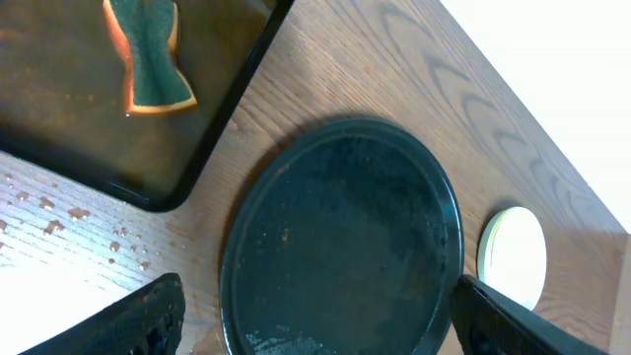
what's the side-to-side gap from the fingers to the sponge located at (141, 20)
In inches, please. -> 5.6 inches left
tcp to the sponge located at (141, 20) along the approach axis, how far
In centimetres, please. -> 21.5 centimetres
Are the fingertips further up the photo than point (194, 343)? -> yes
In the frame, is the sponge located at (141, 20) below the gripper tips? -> no
